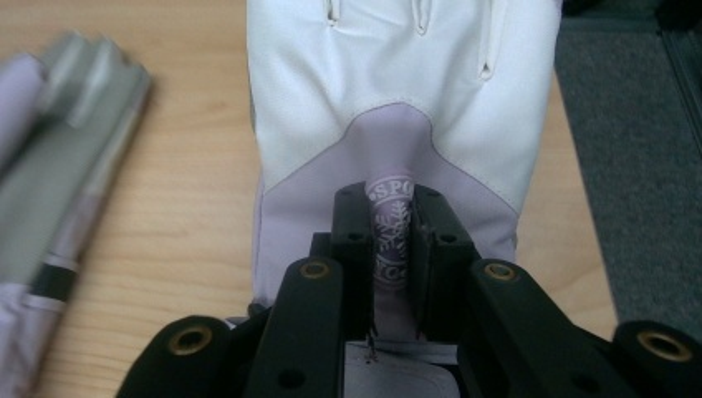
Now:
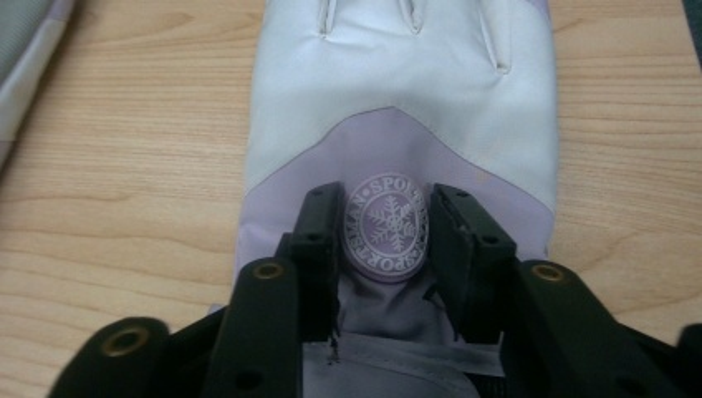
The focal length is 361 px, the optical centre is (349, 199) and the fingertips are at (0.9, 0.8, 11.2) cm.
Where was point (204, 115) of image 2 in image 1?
[238, 174]
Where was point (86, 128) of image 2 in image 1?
[156, 185]
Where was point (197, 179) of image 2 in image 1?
[235, 218]
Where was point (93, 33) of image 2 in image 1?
[157, 118]
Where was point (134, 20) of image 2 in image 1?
[186, 108]
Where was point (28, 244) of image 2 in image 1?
[119, 268]
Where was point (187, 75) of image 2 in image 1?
[226, 147]
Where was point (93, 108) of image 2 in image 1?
[160, 171]
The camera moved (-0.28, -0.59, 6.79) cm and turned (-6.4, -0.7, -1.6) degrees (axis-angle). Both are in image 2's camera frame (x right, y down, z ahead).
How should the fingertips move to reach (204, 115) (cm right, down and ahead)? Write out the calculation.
Same point in image 1: (238, 174)
Lens distortion: small
Without the rotation = (238, 174) rotated by (6.4, 0.7, 1.6) degrees = (243, 130)
Disparity in x = 243 - 204 = 39 px
Pixels from centre = 243 - 349 = -106 px
Depth = (focal length · move right - pixels from centre · move ahead) / disparity = (361 · (-0.28) - (-106) · 6.79) / 39 = (-101.08 - (-719.74)) / 39 = 618.66 / 39 = 15.9 cm
Right of the camera = (x - centre x) · depth / focal length = (204 - 349) · 15.9 / 361 = -6.4 cm
Down from the camera = (y - centre y) · depth / focal length = (115 - 199) · 15.9 / 361 = -3.7 cm
From the fingertips = (right, down, depth) - fingertips = (-6.4, -3.7, 15.9) - (0.9, 0.8, 11.2) = (-7.3, -4.5, 4.7) cm
Would closing now pinch that exact spot? no
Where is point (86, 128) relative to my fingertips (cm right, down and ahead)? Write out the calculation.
Same point in image 1: (156, 185)
Lens distortion: small
Without the rotation = (156, 185) rotated by (6.4, 0.7, 1.6) degrees = (160, 139)
Disparity in x = 160 - 86 = 74 px
Pixels from centre = 160 - 349 = -189 px
Depth = (focal length · move right - pixels from centre · move ahead) / disparity = (361 · (-0.28) - (-189) · 6.79) / 74 = (-101.08 - (-1283.31)) / 74 = 1182.23 / 74 = 16.0 cm
Right of the camera = (x - centre x) · depth / focal length = (86 - 349) · 16.0 / 361 = -11.7 cm
Down from the camera = (y - centre y) · depth / focal length = (128 - 199) · 16.0 / 361 = -3.1 cm
From the fingertips = (right, down, depth) - fingertips = (-11.7, -3.1, 16.0) - (0.9, 0.8, 11.2) = (-12.6, -3.9, 4.8) cm
Would closing now pinch that exact spot? no
